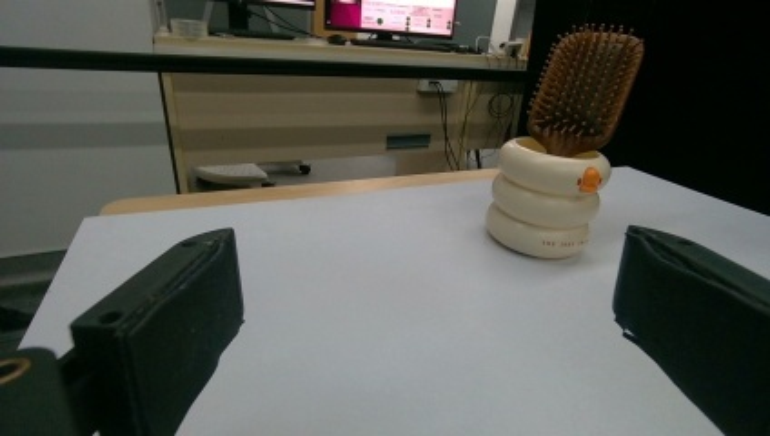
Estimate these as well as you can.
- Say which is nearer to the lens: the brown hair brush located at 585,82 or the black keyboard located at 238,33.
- the brown hair brush
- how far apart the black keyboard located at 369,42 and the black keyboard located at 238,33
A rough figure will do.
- 56 cm
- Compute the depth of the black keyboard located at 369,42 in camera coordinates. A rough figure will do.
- 171 cm
